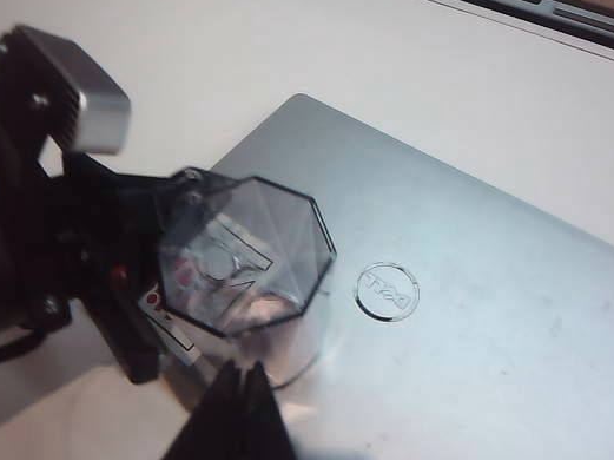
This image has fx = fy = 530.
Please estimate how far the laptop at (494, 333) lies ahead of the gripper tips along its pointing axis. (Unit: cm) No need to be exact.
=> ~16 cm
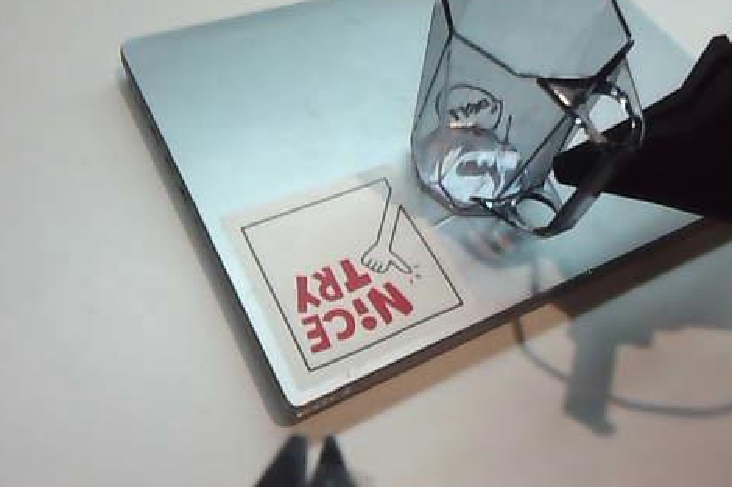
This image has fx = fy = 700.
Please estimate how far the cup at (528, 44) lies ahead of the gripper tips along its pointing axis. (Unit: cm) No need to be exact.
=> ~24 cm
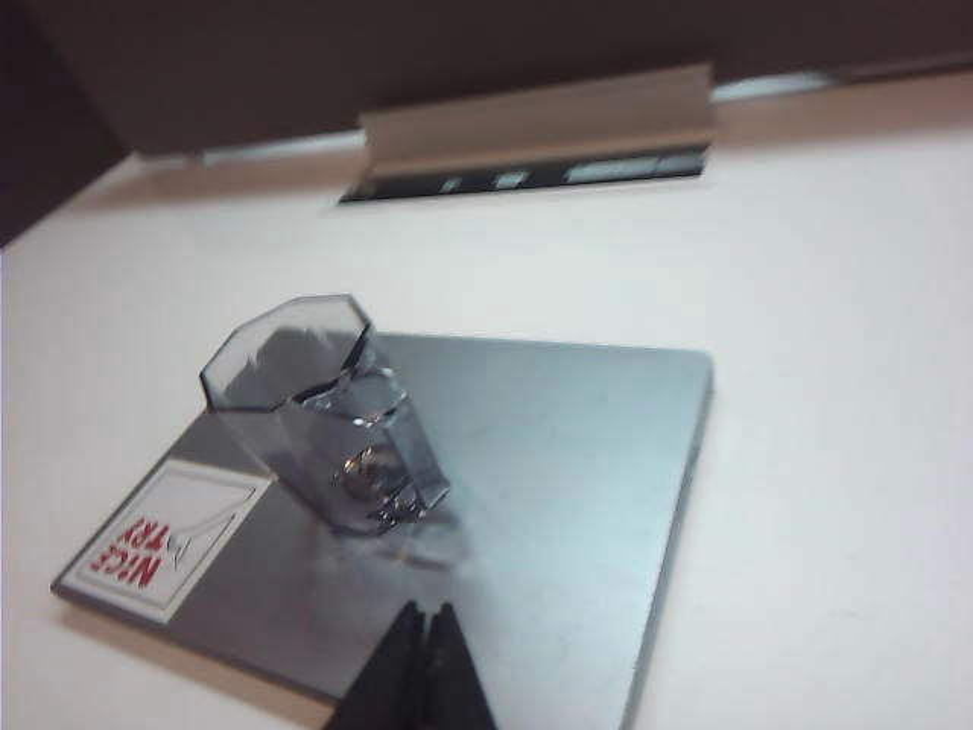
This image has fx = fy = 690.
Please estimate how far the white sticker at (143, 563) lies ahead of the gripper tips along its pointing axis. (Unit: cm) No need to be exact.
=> ~20 cm
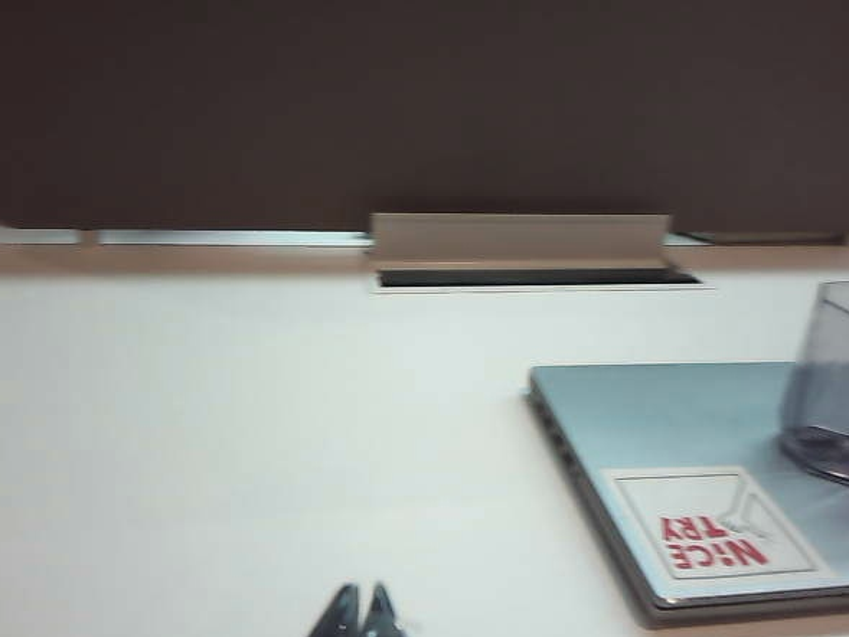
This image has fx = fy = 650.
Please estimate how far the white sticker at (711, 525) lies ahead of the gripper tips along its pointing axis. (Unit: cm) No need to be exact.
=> ~20 cm
